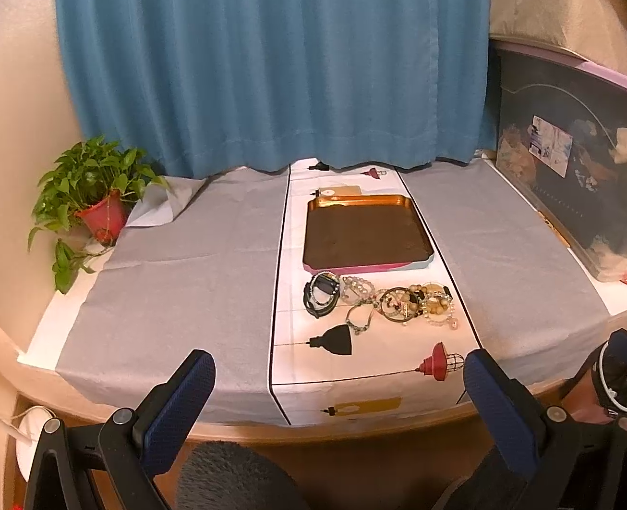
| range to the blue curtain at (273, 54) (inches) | 25.6 |
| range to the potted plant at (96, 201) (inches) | 25.4 |
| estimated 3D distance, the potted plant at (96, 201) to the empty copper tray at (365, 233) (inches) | 28.4 |
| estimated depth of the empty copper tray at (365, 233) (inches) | 24.6 |
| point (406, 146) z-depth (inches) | 29.7 |
